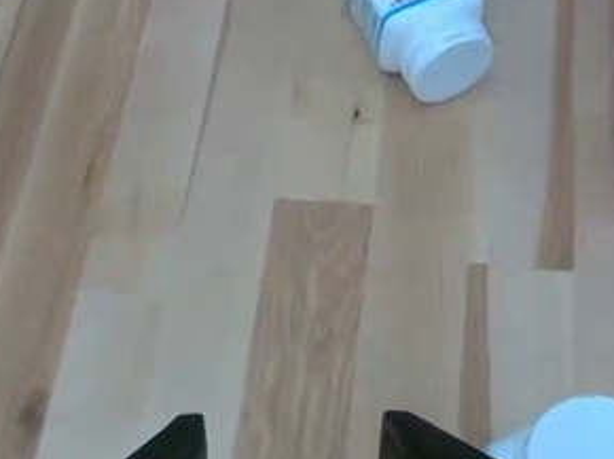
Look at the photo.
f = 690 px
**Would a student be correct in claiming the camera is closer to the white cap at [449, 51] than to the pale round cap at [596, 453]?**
no

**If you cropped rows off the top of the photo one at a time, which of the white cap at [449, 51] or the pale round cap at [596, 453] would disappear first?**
the white cap

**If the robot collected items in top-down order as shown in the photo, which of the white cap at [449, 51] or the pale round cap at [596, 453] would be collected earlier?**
the white cap

